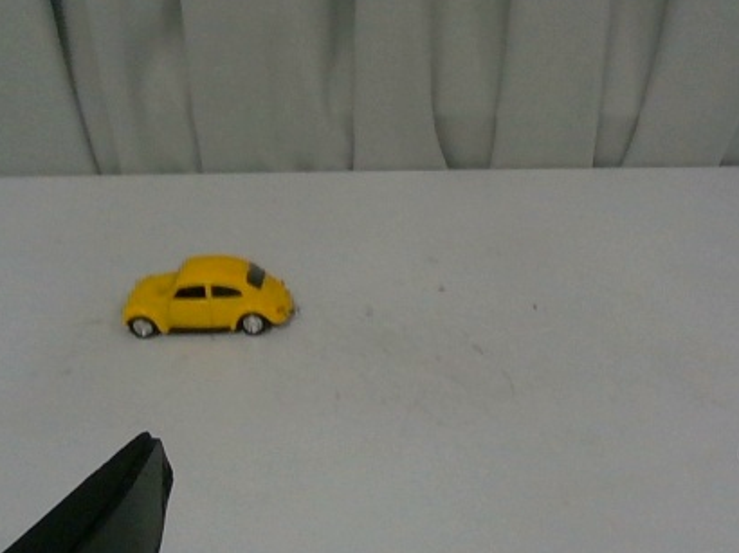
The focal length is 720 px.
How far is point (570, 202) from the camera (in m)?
0.689
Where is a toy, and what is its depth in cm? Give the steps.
Pixel: (218, 294)
Opposite edges: (128, 298), (288, 293)
Span in pixels = sqrt((288 - 128)^2 + (298 - 293)^2) = 160 px
Physical span: about 10.8 cm
Depth = focal length * physical span / span in pixels = 720 * 10.8 / 160 = 48.6 cm
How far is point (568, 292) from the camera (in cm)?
55.6
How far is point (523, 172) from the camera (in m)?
0.742
